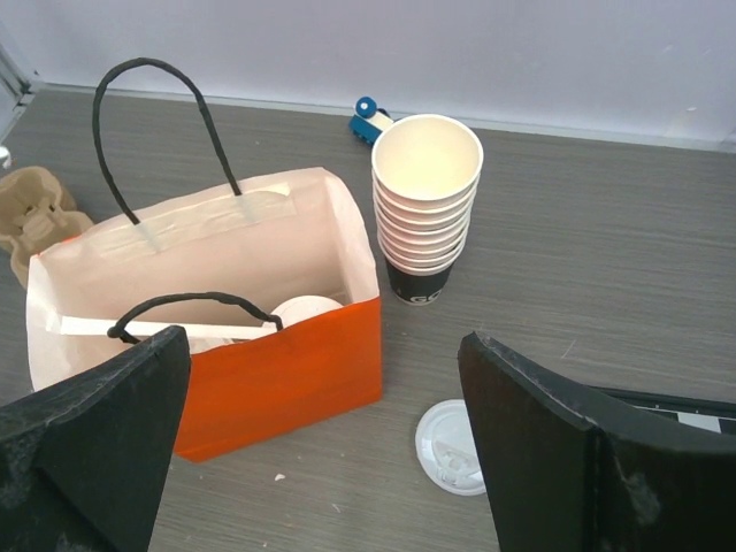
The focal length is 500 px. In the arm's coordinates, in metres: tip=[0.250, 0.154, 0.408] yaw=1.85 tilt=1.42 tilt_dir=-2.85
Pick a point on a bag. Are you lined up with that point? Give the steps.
Bag: at (259, 238)
Where the gripper would land if it went straight down: (377, 508)
Offset right in the image ≈ -0.078 m
Offset up in the image ≈ 0.181 m
Image right, in the arm's axes = (cos(yaw), sin(yaw)) = (cos(1.85), sin(1.85)) = (-0.276, 0.961)
Image up, in the arm's axes = (-sin(yaw), cos(yaw)) = (-0.961, -0.276)
Move = offset right × image right + offset up × image up = -0.078 × (-0.276, 0.961) + 0.181 × (-0.961, -0.276) = (-0.152, -0.125) m
Target = tip + move = (0.250, 0.154) + (-0.152, -0.125) = (0.098, 0.029) m
Length of the move = √((-0.152)² + (-0.125)²) = 0.197 m
Lined up (within 0.02 m)? 0.197 ≥ 0.02, so no
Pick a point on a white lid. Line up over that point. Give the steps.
White lid: at (445, 442)
Where the gripper would land if it went straight down: (377, 508)
Offset right in the image ≈ 0.072 m
Offset up in the image ≈ 0.059 m
Image right, in the arm's axes = (cos(yaw), sin(yaw)) = (cos(1.85), sin(1.85)) = (-0.276, 0.961)
Image up, in the arm's axes = (-sin(yaw), cos(yaw)) = (-0.961, -0.276)
Move = offset right × image right + offset up × image up = 0.072 × (-0.276, 0.961) + 0.059 × (-0.961, -0.276) = (-0.077, 0.053) m
Target = tip + move = (0.250, 0.154) + (-0.077, 0.053) = (0.173, 0.207) m
Length of the move = √((-0.077)² + 0.053²) = 0.093 m
Lined up before moving (within 0.02 m)? 0.093 ≥ 0.02, so no
